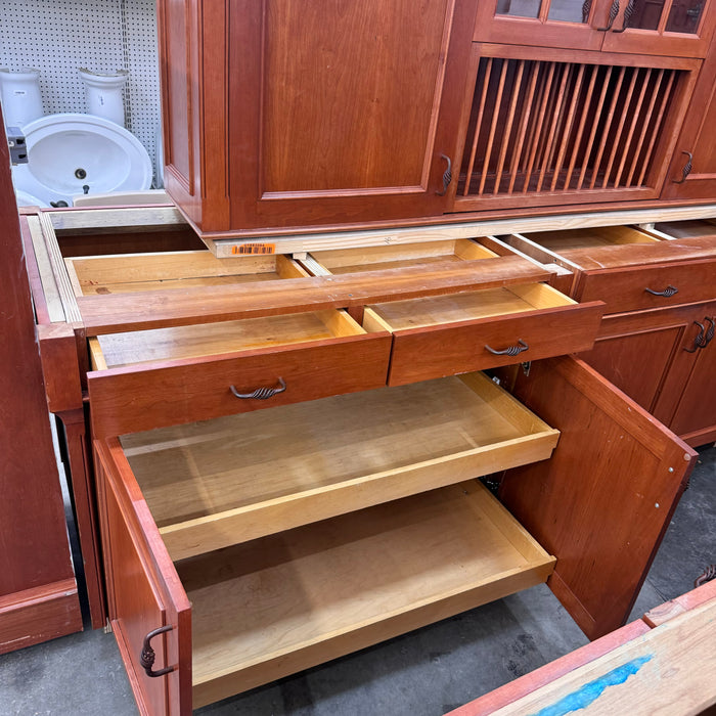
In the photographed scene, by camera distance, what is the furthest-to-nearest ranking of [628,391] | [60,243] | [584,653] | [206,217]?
[628,391] > [60,243] > [206,217] > [584,653]

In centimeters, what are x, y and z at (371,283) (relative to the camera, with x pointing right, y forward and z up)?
(3, 124, 14)

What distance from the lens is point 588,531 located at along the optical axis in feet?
4.42

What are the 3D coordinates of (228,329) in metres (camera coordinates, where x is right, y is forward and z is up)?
(-0.26, 1.30, 0.06)

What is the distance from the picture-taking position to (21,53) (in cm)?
254

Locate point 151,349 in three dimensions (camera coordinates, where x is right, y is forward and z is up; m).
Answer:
(-0.39, 1.20, 0.02)

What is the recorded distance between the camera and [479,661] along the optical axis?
4.69 feet

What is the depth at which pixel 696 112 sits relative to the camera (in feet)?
5.33

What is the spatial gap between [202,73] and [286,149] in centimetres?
21

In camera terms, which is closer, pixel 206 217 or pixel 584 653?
pixel 584 653

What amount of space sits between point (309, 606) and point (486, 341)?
665 mm

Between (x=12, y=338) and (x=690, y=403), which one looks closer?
(x=12, y=338)

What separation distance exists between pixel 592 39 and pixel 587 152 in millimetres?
266

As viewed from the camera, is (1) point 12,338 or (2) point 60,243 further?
(2) point 60,243

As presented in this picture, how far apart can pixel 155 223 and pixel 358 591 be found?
36.6 inches

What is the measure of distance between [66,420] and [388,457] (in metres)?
0.66

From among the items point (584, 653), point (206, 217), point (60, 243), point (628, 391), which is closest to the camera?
point (584, 653)

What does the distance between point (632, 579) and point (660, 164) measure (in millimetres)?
1081

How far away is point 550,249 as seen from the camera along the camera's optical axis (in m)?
1.77

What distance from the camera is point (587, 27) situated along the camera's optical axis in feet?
4.46

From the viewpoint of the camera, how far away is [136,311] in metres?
1.05

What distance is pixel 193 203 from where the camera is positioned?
4.06 feet

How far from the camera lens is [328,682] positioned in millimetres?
1363
